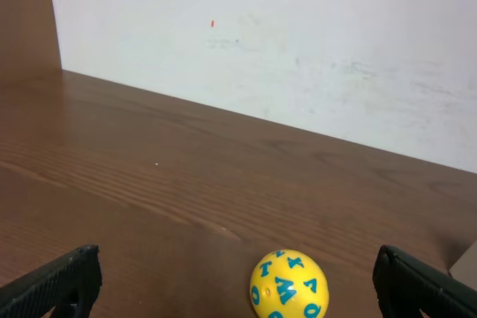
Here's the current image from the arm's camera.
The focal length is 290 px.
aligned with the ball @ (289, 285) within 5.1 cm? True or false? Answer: False
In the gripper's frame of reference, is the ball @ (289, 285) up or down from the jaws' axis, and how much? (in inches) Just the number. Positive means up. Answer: -4.2
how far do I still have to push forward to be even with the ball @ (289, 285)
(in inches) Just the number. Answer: 3.1
